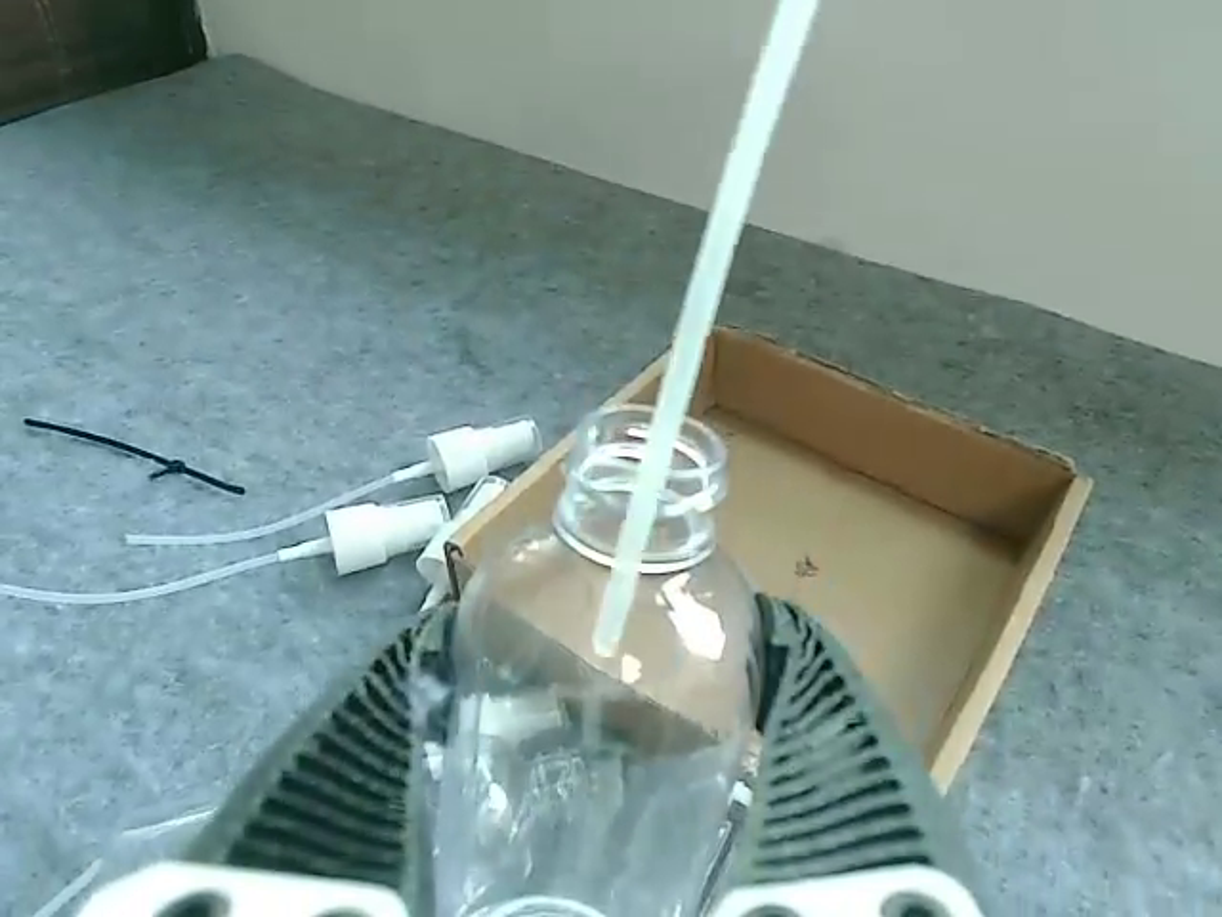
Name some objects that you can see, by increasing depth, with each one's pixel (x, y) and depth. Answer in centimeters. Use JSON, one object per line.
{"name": "white spray pump", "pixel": [430, 564], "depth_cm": 29.1}
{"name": "white spray pump", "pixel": [361, 537], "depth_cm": 29.6}
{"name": "cardboard box", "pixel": [930, 541], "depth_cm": 32.0}
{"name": "white spray pump", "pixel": [459, 457], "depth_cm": 32.4}
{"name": "black twist tie", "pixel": [170, 467], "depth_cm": 33.7}

